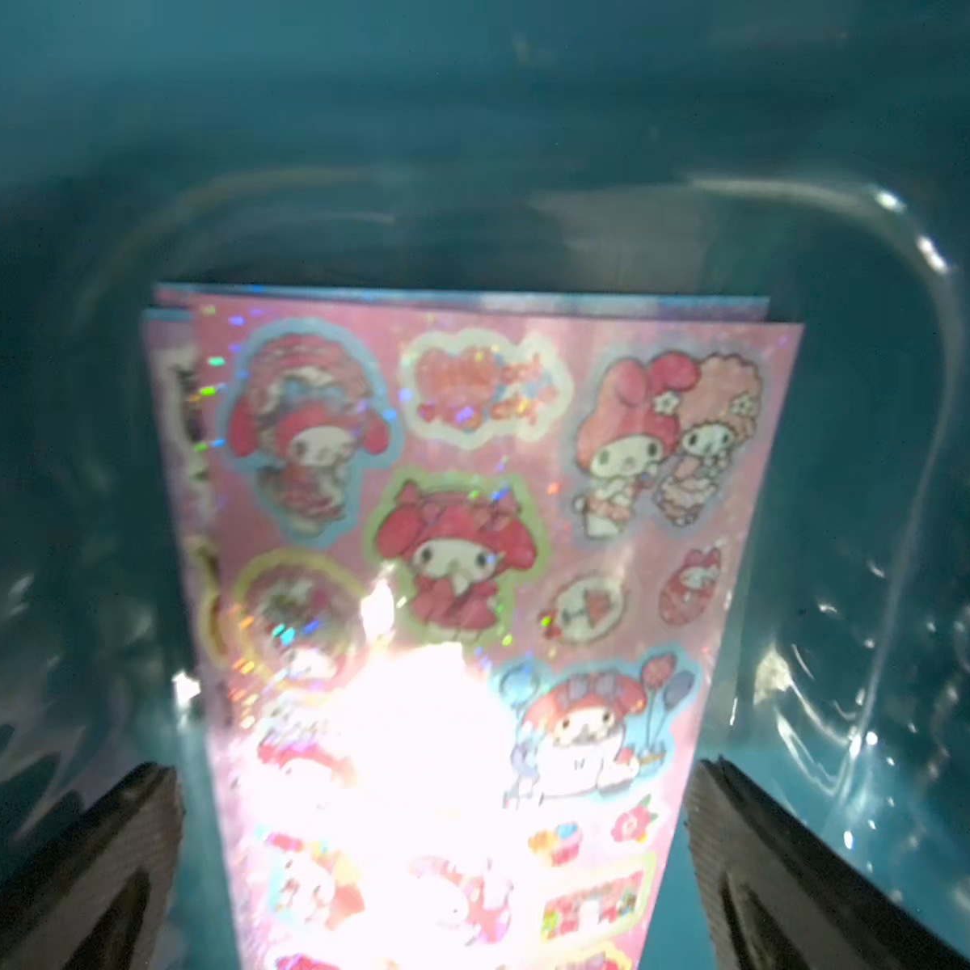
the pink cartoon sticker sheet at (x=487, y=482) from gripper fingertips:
52mm.
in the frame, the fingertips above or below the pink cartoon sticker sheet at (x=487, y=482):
Below.
